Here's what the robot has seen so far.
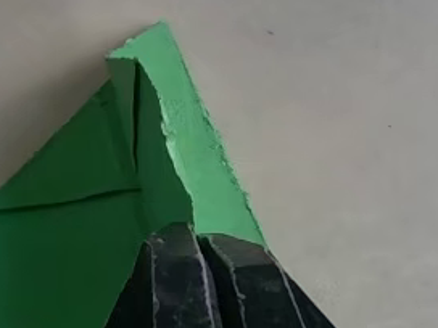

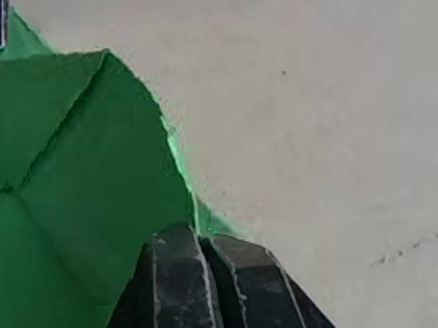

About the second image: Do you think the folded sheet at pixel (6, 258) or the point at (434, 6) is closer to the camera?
The folded sheet at pixel (6, 258).
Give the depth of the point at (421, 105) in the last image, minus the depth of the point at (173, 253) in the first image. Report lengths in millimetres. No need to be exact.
96 millimeters.
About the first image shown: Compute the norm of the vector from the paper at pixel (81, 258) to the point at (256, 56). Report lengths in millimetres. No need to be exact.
88 millimeters.
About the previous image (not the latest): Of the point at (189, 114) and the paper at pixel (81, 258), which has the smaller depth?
The paper at pixel (81, 258).
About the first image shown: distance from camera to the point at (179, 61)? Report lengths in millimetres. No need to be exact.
190 millimeters.
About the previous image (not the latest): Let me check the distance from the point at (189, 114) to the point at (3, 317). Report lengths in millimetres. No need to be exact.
74 millimeters.
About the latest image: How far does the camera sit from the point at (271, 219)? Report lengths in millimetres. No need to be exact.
143 millimeters.
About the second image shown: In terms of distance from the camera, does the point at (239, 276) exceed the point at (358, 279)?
Nope.
